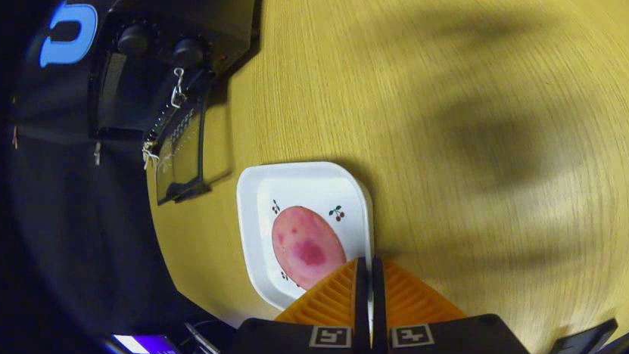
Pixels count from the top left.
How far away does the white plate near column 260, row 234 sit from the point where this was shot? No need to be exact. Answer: Roughly 25 centimetres.
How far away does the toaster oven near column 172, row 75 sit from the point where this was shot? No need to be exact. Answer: Roughly 25 centimetres.
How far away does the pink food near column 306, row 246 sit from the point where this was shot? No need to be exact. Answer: Roughly 20 centimetres.
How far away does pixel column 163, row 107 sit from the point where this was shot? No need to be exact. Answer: Roughly 32 centimetres.
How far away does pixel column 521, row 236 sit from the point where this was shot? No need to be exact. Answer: Roughly 11 centimetres.
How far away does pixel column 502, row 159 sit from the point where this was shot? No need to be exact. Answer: Roughly 11 centimetres.
